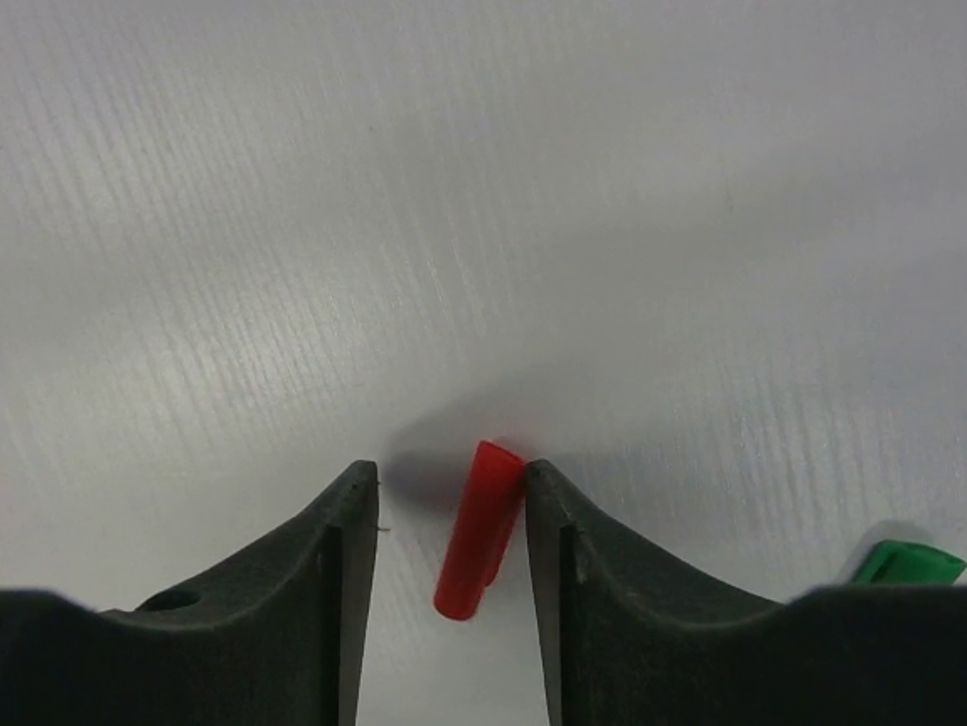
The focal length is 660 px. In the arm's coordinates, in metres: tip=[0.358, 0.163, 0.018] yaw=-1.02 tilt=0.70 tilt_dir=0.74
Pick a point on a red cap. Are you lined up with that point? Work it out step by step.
Red cap: at (491, 501)
Where the gripper would land if lowered vertically: (453, 469)
Error right in the image ≈ 0.009 m
Error up in the image ≈ -0.004 m
Image right, in the arm's axes = (cos(yaw), sin(yaw)) = (cos(-1.02), sin(-1.02)) = (0.523, -0.852)
Image up, in the arm's axes = (-sin(yaw), cos(yaw)) = (0.852, 0.523)
Move = error right · image right + error up · image up = 0.009 · (0.523, -0.852) + (-0.004) · (0.852, 0.523) = (0.001, -0.010) m
New position = tip + move = (0.358, 0.163) + (0.001, -0.010) = (0.359, 0.153) m
Distance to move = √(0.001² + (-0.010)²) = 0.010 m
Lined up (within 0.02 m)? 0.010 < 0.02, so yes
